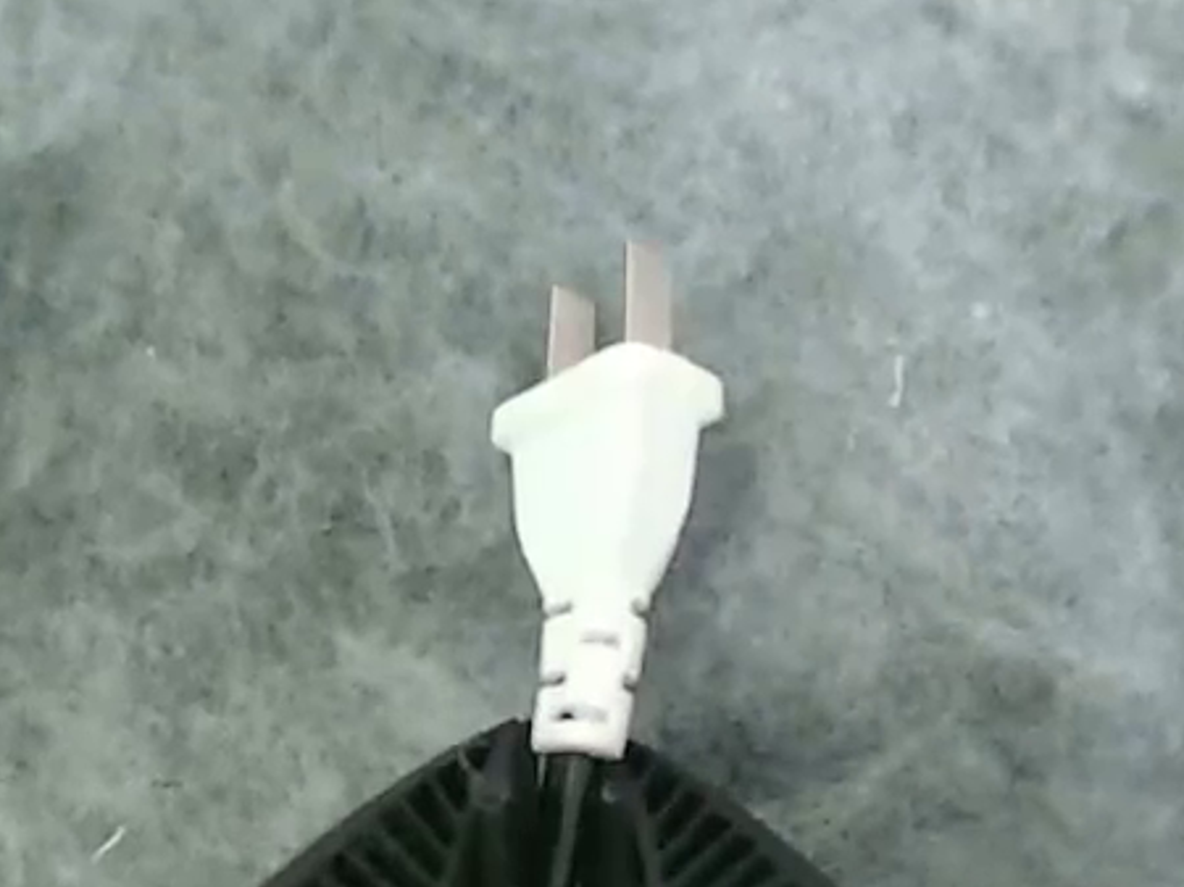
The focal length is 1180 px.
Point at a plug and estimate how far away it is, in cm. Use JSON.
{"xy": [603, 472], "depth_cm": 11.9}
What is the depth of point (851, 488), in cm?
13.7
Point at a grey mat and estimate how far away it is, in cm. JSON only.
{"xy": [1101, 261], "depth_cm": 13.9}
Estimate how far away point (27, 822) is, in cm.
13.5
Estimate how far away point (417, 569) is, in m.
0.136
